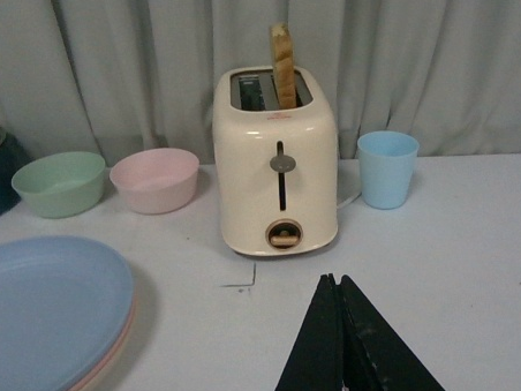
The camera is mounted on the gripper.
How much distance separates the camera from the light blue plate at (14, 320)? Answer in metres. The light blue plate at (14, 320) sits about 0.435 m away.
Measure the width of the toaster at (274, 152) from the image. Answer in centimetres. Looks like 12.6 cm.
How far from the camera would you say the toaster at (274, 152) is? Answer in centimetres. Maybe 44.2 cm.
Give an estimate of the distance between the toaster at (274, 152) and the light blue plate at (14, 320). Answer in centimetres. Somewhere around 29.6 cm.
